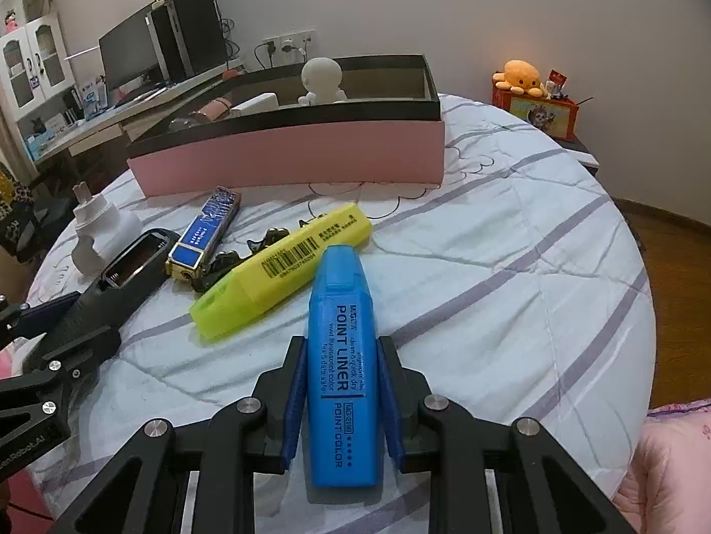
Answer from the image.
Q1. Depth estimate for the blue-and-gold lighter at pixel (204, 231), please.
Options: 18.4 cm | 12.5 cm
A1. 18.4 cm

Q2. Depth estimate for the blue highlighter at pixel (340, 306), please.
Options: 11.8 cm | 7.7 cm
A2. 11.8 cm

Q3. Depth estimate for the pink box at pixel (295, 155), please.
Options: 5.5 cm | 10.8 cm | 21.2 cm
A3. 21.2 cm

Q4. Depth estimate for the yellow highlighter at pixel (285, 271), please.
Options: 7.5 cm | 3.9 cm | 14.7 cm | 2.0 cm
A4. 14.7 cm

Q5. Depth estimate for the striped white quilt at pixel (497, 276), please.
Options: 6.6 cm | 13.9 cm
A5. 13.9 cm

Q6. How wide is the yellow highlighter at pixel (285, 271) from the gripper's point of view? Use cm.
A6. 2.7 cm

